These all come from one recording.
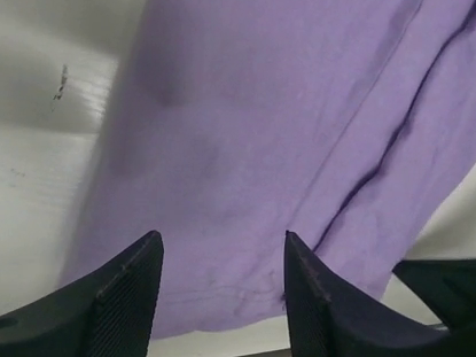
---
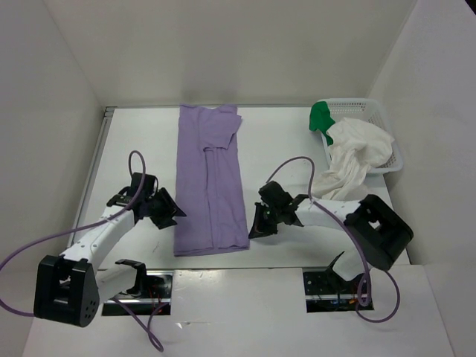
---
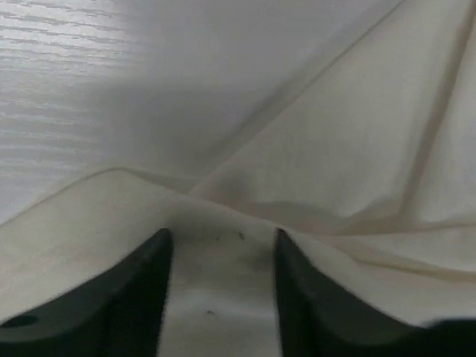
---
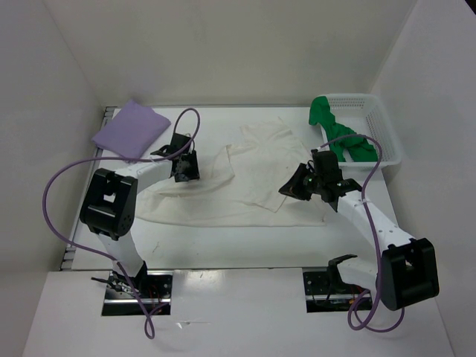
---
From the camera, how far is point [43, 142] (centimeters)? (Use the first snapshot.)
15.4 centimeters
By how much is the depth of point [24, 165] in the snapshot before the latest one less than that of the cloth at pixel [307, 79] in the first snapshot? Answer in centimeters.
5.0 centimeters
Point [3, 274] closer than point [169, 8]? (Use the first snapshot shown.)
nope
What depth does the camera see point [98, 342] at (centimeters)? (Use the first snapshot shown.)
8.2 centimeters
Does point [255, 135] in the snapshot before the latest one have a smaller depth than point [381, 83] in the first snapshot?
yep
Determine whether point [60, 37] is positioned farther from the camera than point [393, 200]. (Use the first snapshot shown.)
nope
